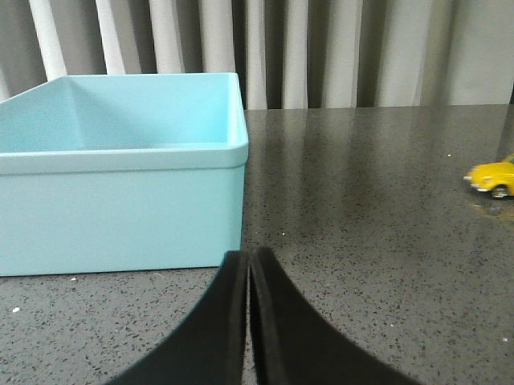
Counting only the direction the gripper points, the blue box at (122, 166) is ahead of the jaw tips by 146 millimetres.
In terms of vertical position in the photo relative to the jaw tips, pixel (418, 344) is further down.
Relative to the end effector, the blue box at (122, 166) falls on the left.
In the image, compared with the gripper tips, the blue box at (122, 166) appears higher.
